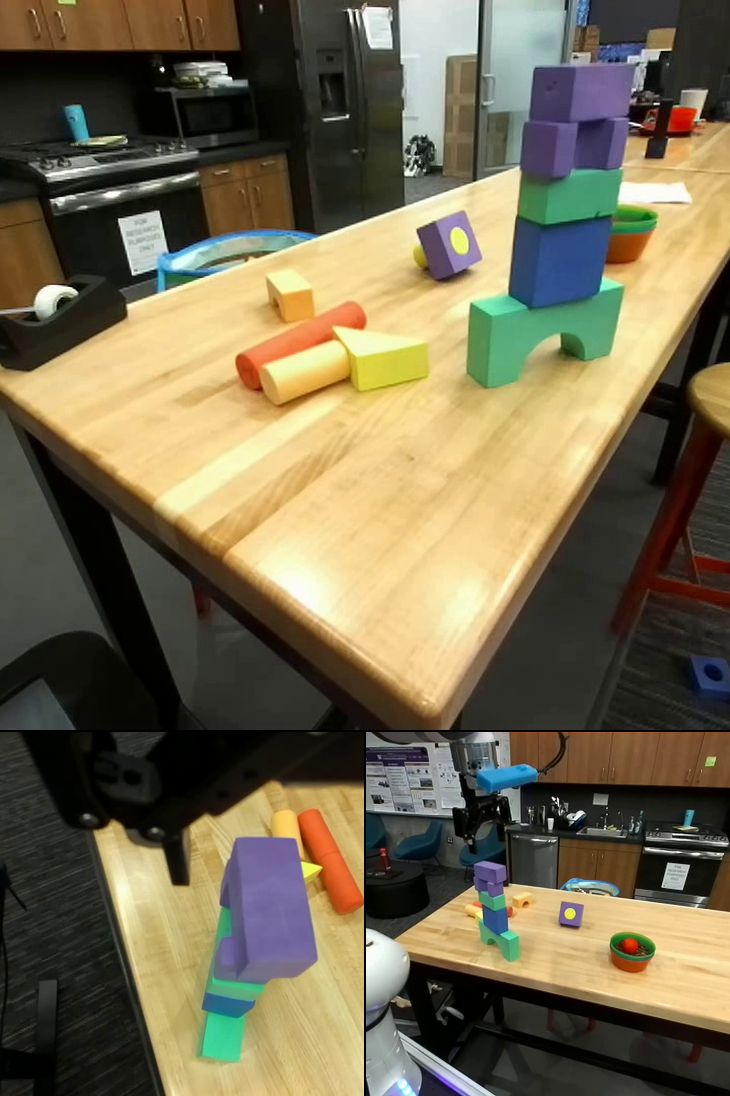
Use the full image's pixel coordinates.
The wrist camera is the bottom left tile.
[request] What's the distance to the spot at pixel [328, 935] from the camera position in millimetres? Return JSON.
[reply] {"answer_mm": 401}
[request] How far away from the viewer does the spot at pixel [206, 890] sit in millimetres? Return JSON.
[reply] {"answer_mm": 414}
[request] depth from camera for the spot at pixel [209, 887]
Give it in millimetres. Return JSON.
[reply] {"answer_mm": 415}
